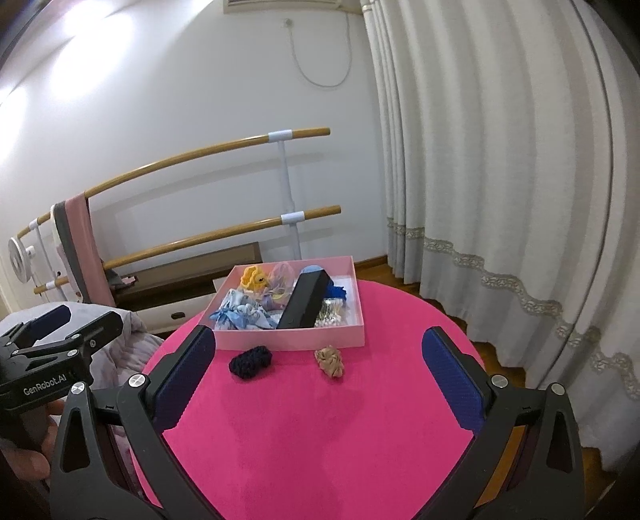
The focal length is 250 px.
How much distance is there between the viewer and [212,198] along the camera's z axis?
4.936 ft

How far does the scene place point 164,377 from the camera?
6.7 centimetres

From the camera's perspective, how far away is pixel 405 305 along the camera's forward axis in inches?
18.00

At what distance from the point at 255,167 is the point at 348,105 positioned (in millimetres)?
790

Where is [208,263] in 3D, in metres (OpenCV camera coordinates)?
(-0.711, 0.035, 1.504)

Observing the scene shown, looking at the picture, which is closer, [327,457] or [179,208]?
[327,457]

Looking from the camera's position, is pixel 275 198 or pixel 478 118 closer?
pixel 478 118

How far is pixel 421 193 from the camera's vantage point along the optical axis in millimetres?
1401

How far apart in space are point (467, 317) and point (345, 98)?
1.637 m

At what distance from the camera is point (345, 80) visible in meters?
1.415

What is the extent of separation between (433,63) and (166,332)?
2349 millimetres

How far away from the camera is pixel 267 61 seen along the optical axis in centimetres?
121.4

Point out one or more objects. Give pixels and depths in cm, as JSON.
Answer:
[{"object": "dark navy scrunchie", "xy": [251, 361], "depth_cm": 34.4}, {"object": "pink box", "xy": [296, 340], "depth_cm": 37.3}, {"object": "round pink desk", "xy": [320, 432], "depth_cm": 24.8}, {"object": "beige scrunchie", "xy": [329, 361], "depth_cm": 32.8}]

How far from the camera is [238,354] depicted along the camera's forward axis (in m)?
0.383

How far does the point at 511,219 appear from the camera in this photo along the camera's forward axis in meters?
0.783

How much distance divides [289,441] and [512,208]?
1.068 m

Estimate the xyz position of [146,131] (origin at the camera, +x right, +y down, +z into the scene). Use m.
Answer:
(-1.111, -0.818, 1.159)

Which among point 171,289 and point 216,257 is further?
point 216,257
